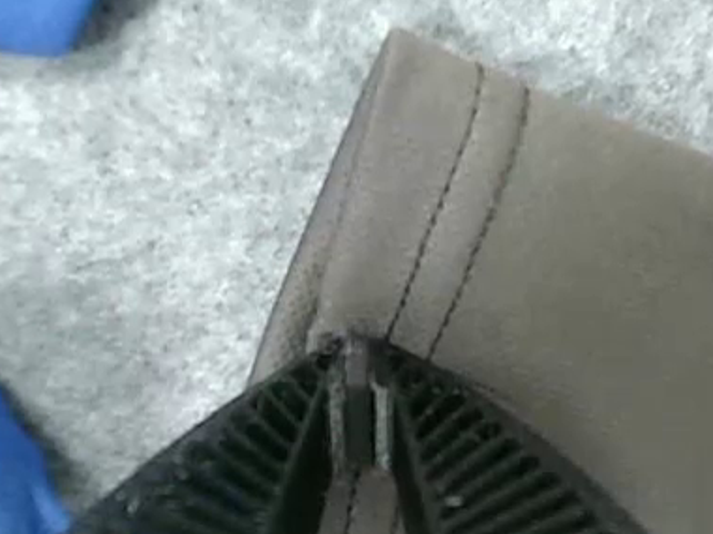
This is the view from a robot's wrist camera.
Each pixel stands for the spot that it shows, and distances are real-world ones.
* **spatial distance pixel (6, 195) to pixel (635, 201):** 8.7 cm
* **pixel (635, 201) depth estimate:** 11.9 cm
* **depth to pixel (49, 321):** 12.4 cm
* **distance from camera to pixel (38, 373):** 12.7 cm
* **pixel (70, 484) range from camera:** 13.2 cm
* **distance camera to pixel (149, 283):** 12.3 cm
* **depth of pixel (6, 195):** 11.9 cm
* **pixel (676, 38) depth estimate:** 11.3 cm
